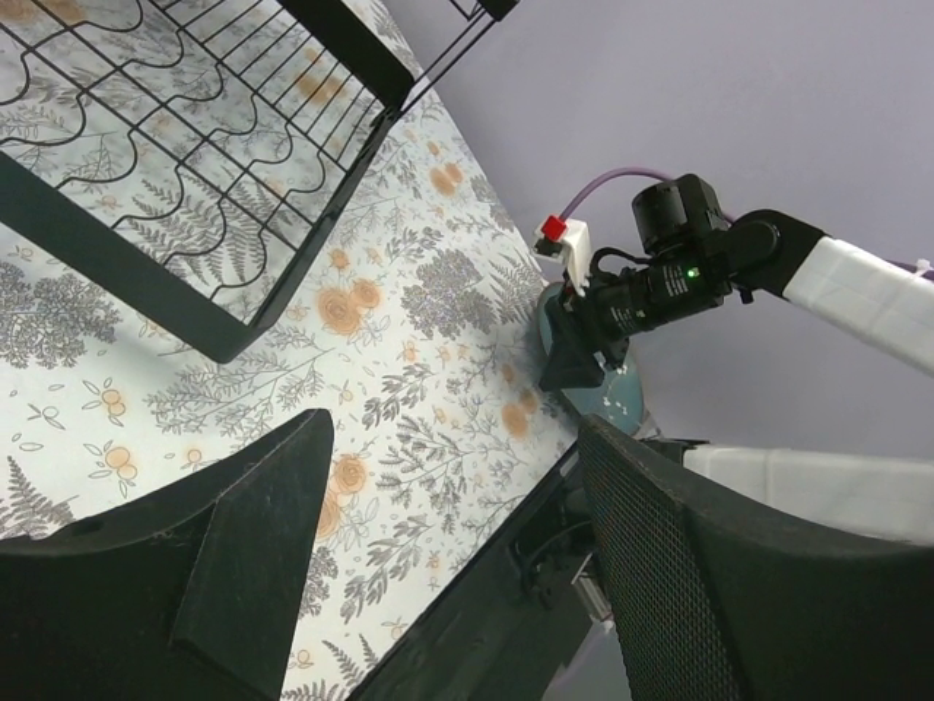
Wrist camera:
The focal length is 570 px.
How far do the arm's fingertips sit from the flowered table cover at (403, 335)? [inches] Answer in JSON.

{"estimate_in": 15.3}

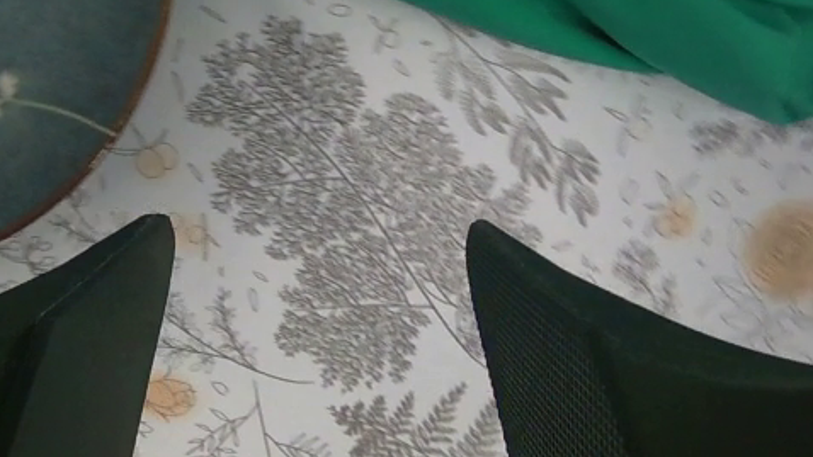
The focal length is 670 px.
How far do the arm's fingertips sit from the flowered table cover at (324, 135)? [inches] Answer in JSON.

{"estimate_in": 3.5}

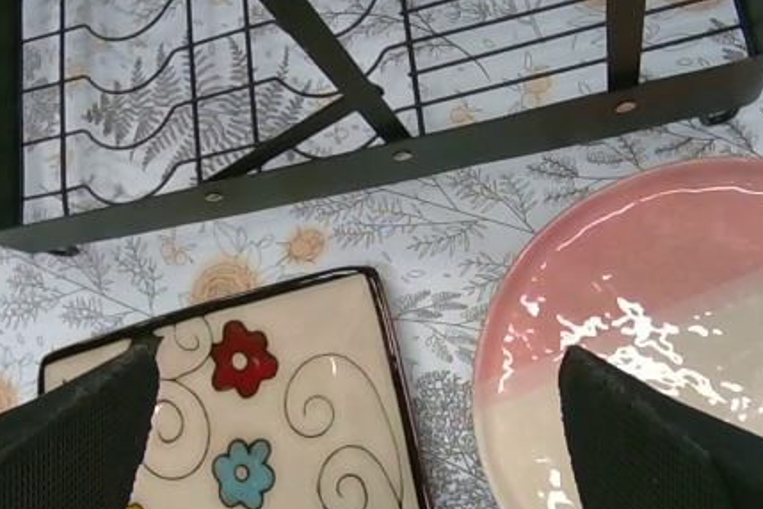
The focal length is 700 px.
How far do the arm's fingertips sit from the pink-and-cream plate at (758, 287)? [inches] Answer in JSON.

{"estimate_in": 9.0}

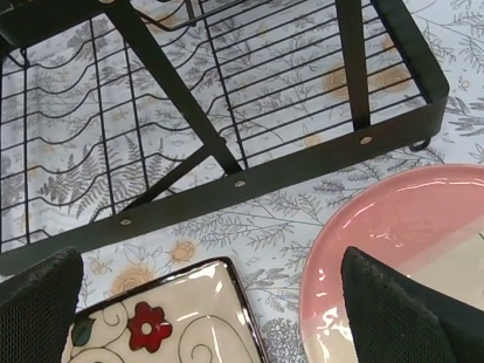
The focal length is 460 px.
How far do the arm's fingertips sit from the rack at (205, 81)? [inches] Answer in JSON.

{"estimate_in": 13.4}

